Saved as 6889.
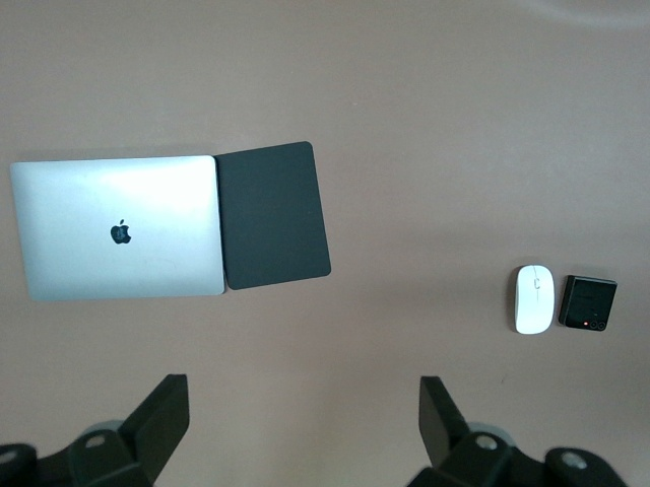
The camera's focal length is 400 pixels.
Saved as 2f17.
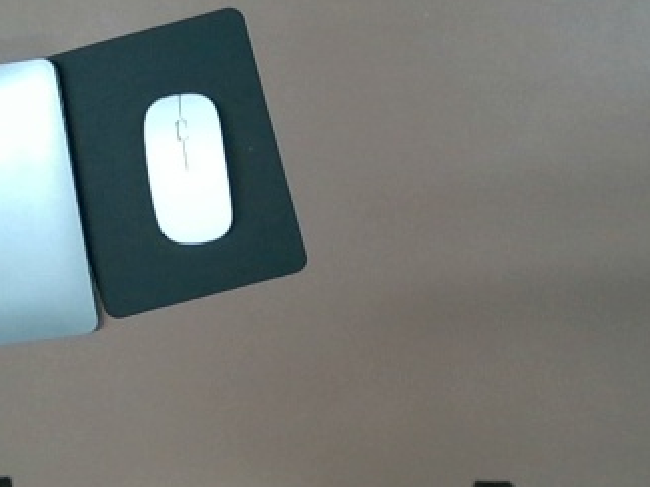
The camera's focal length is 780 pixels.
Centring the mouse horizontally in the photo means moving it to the right.
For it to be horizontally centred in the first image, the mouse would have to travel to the left.
